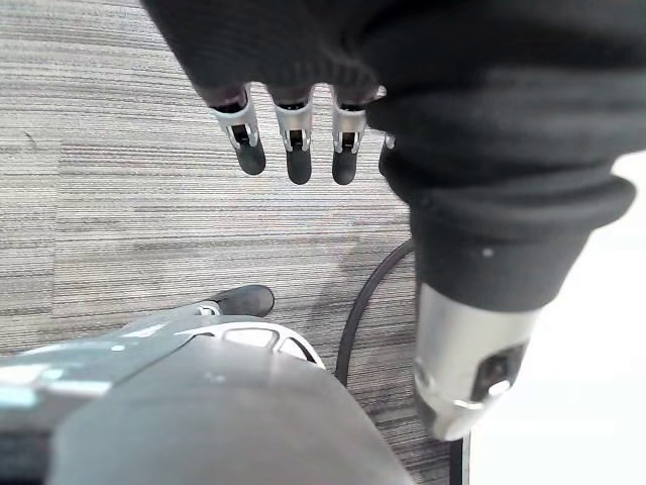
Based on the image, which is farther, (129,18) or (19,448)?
(129,18)

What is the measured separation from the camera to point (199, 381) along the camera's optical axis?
0.112 meters

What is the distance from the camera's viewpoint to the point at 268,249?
1.951 ft

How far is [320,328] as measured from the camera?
59.9cm

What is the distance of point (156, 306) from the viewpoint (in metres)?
0.545

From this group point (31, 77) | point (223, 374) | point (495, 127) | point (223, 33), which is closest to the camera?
point (495, 127)

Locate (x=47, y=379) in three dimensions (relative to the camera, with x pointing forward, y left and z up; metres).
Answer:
(0.111, 0.104, -0.047)

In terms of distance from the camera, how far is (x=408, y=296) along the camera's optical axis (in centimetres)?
66.0

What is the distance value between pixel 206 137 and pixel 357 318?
18.53 inches

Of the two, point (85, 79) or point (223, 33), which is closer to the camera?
point (223, 33)

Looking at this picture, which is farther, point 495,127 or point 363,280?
point 363,280

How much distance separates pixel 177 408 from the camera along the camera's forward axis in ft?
0.307

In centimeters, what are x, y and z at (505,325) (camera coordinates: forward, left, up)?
(7.1, -4.1, -1.7)

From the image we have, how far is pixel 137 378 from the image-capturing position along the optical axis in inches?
4.48

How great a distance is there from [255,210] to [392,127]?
1.841 ft

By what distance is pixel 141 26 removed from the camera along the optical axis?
1.946ft

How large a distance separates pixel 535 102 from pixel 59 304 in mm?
685

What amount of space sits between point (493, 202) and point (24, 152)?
29.60 inches

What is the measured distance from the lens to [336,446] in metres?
0.089

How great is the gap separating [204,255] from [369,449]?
53.7 centimetres

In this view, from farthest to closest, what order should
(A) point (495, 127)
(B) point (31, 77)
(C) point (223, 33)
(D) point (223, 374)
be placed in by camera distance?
1. (B) point (31, 77)
2. (D) point (223, 374)
3. (C) point (223, 33)
4. (A) point (495, 127)

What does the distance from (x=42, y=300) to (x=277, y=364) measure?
0.590m

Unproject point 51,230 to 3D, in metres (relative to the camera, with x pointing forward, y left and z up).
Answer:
(0.524, 0.480, 0.036)
